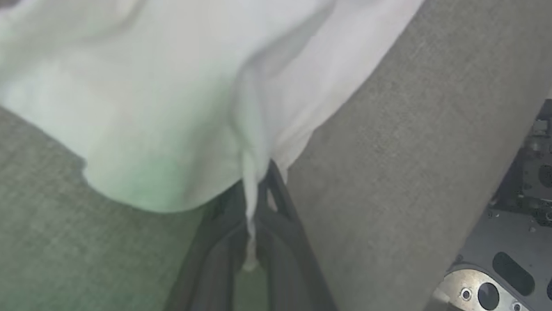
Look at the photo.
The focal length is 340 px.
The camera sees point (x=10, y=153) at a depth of 7.7 cm.
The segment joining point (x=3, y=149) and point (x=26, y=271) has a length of 3.0 cm.
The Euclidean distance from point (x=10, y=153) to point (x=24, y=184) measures 0.8 cm.
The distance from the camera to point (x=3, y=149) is 7.7 cm.
